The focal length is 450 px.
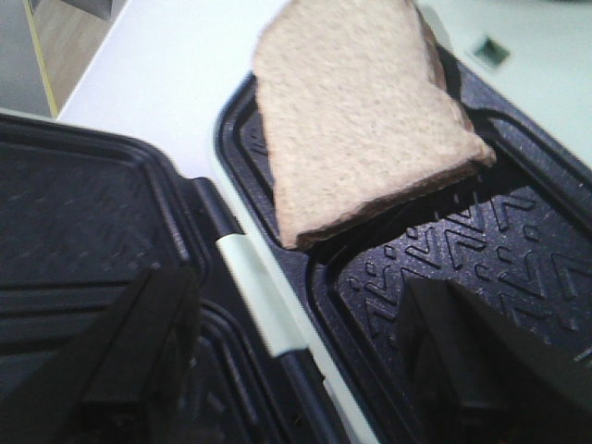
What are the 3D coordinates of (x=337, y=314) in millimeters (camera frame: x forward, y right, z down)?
(227, 20, 56)

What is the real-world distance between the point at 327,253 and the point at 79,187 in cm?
13.6

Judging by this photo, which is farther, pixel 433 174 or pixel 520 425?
pixel 433 174

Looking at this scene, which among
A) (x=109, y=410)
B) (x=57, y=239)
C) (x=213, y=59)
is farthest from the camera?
(x=213, y=59)

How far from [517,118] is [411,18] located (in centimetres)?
6.7

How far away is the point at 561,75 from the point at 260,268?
0.559 ft

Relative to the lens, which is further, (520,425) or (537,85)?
(537,85)

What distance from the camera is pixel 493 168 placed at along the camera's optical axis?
7.57 inches

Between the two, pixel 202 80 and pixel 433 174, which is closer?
pixel 433 174

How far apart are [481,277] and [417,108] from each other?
77 mm

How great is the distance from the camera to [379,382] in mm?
207

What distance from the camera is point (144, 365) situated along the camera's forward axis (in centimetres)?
7.8

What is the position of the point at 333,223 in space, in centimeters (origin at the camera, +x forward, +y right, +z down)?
(21.7, 1.8, 1.1)

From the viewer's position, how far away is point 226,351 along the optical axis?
213mm

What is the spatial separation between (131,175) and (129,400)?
8.72 inches

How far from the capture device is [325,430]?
20.6 cm

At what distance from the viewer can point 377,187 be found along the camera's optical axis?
0.204m

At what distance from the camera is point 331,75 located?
0.766 ft

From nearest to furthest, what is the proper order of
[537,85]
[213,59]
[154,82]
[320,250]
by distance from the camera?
[537,85] < [320,250] < [213,59] < [154,82]

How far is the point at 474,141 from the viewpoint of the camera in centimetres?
18.2

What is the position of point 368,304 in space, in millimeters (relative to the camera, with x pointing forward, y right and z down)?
(218, 35, 50)

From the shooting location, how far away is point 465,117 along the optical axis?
0.192 meters

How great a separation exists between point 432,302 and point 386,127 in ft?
0.403
